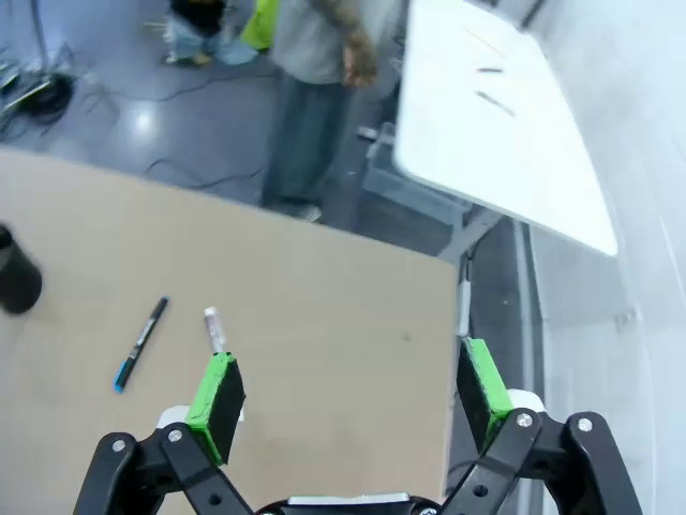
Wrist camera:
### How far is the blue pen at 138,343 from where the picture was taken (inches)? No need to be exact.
16 in

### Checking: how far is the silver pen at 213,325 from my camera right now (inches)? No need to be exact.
18 in

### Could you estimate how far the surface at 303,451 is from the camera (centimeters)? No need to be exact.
42 cm

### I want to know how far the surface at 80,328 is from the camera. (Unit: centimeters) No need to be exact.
41 cm

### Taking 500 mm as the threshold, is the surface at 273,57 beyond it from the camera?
Yes

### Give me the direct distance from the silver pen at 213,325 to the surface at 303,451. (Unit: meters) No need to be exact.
0.19 m

